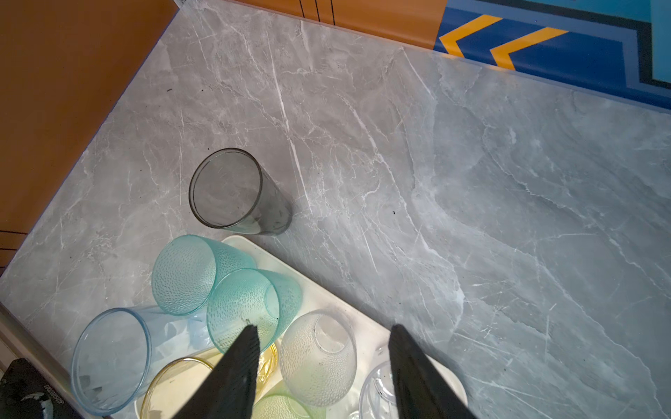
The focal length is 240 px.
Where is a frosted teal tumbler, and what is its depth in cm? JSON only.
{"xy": [194, 261], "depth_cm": 25.6}
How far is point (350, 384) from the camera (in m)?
0.217
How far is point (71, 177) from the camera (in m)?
0.475
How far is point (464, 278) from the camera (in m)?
0.314
